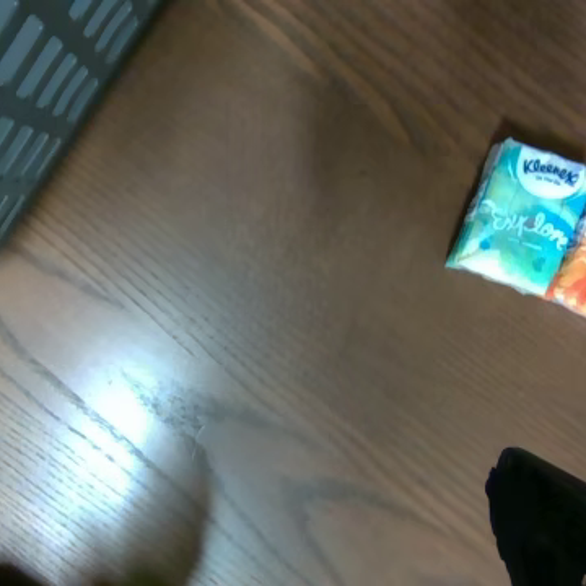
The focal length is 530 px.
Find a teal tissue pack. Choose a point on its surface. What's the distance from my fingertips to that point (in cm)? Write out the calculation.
Where the fingertips would meet: pixel (223, 481), depth ≈ 9.5 cm
Teal tissue pack: pixel (511, 246), depth ≈ 28.4 cm
Forward = object depth − fingertip depth = 28.4 − 9.5 = 18.9 cm
Right of the fingertips ≈ 15.4 cm
Down from the fingertips ≈ -6.0 cm
Straight-line distance = √(forward² + right² + down²) = √(18.9² + 15.4² + (-6.0)²) = 25.1 cm
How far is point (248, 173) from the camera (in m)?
0.320
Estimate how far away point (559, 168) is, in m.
0.279
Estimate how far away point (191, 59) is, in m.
0.315
